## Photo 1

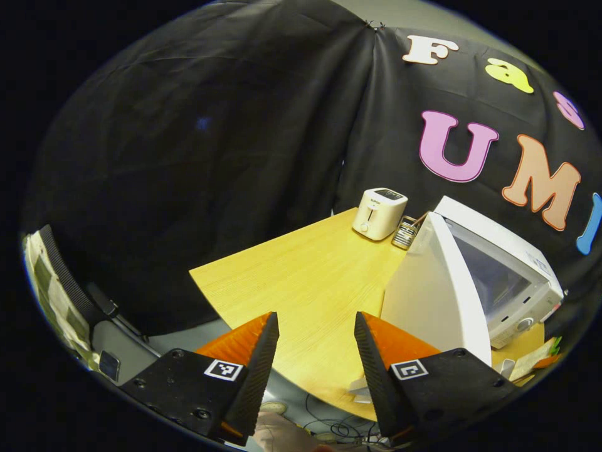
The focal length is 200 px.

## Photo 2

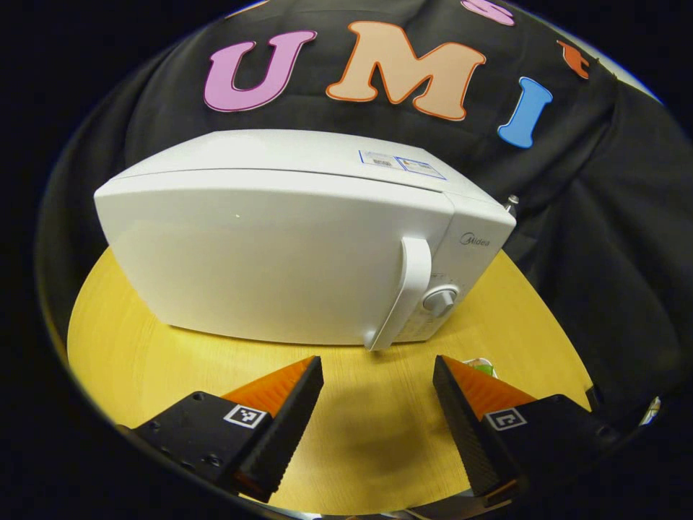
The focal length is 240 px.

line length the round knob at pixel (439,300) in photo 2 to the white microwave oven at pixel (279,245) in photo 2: 6 inches
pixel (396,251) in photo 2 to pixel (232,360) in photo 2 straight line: 10 inches
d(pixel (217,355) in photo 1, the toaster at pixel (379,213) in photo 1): 25 inches
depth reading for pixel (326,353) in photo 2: 11 inches
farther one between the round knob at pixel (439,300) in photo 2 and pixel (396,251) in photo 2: the round knob at pixel (439,300) in photo 2
